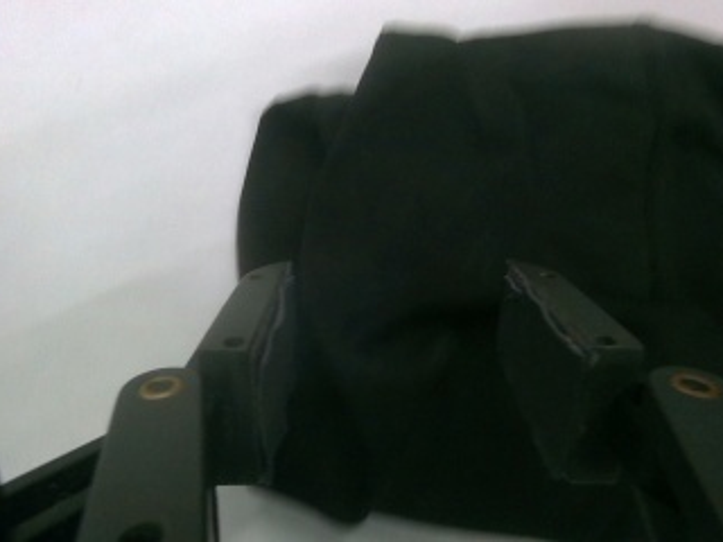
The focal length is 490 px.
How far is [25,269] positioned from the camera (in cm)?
12.2

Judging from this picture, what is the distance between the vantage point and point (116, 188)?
0.447ft

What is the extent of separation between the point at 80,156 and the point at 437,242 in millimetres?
104

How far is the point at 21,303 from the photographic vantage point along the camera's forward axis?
0.390 ft

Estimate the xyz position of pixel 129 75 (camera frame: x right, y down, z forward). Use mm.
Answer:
(-73, -61, 152)

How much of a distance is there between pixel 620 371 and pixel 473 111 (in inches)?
4.61

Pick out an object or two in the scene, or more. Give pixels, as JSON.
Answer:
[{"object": "cloth", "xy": [550, 170]}]

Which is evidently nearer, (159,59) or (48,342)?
(48,342)

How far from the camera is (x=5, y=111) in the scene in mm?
138

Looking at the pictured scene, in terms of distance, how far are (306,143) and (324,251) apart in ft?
0.127

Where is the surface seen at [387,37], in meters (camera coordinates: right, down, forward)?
(0.009, -0.083, 0.173)

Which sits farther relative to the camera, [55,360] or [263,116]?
[263,116]

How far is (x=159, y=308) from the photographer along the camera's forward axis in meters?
0.126

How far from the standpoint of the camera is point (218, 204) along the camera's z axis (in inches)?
5.54

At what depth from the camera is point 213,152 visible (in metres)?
0.147

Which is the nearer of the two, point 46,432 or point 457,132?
point 46,432

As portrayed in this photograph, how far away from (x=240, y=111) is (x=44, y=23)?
6.8 cm

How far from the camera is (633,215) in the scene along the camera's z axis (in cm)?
16.6
